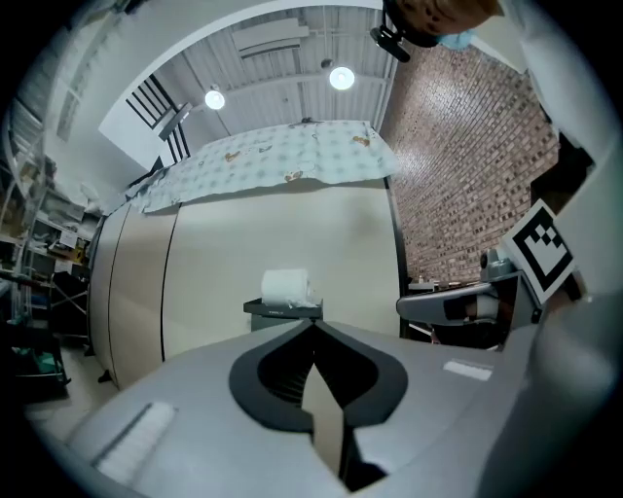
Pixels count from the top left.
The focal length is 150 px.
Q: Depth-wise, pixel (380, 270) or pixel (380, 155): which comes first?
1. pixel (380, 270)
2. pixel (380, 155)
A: 1
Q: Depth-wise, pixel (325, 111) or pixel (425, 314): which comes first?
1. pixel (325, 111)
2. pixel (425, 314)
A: 2
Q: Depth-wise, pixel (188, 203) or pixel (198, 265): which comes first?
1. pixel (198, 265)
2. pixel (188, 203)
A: 1
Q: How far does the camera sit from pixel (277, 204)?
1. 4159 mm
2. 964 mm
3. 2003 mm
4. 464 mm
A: 4
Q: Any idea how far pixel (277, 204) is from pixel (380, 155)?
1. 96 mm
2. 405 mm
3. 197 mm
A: 2
